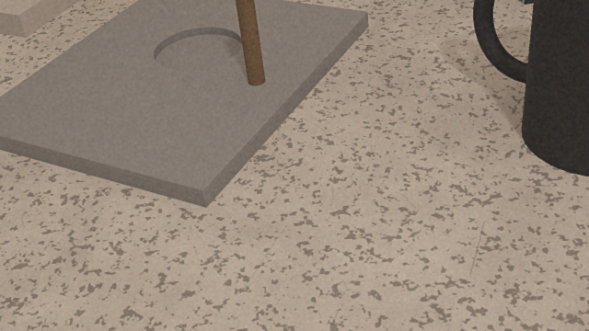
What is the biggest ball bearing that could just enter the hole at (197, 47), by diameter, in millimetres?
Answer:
54
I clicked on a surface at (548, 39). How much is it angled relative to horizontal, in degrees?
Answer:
90
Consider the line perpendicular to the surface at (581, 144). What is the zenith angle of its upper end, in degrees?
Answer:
90
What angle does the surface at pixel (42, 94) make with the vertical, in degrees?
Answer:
90
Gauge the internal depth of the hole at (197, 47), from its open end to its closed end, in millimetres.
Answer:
5
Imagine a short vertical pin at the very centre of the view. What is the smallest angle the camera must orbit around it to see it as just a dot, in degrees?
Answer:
53
